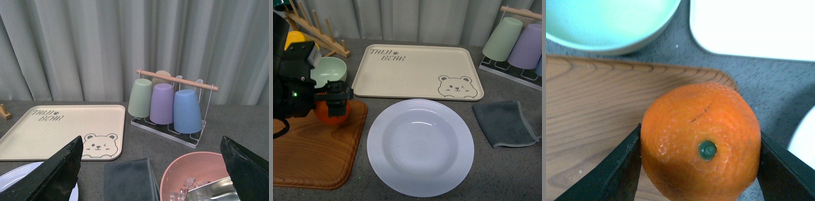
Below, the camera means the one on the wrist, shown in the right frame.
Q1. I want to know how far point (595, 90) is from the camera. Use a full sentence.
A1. From where the picture was taken, point (595, 90) is about 0.161m away.

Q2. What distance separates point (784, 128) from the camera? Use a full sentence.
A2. Point (784, 128) appears at a camera distance of 0.186m.

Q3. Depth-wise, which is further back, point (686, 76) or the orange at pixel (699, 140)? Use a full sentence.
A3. Of point (686, 76) and the orange at pixel (699, 140), the more distant from the viewpoint is point (686, 76).

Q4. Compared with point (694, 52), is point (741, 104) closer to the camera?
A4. Yep.

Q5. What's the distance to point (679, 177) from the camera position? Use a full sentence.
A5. From where the picture was taken, point (679, 177) is about 0.074m away.

